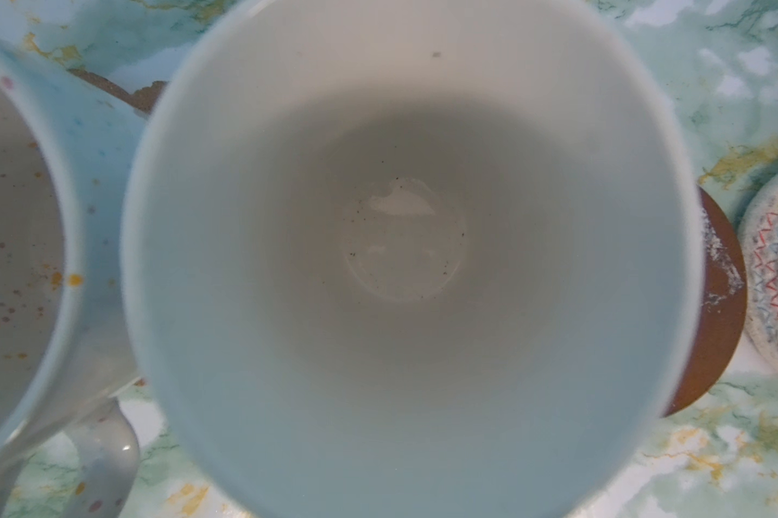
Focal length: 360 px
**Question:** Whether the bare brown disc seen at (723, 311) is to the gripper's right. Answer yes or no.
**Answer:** yes

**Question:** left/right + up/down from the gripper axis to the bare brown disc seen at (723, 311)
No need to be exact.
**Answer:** right: 15 cm, down: 2 cm

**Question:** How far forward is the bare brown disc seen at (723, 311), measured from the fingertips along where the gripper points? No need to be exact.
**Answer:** approximately 7 cm

